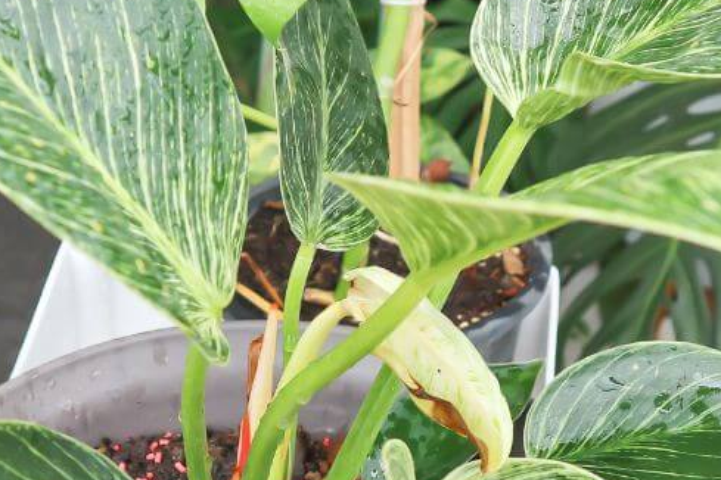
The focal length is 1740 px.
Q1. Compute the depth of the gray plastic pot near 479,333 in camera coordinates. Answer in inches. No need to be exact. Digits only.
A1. 31

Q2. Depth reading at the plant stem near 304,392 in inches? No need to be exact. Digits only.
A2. 19

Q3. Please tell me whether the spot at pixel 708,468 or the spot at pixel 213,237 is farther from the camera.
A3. spot at pixel 708,468

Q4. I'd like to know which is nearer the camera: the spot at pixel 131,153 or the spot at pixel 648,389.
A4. spot at pixel 131,153

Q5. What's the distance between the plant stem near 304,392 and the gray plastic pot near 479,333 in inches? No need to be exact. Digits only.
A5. 11

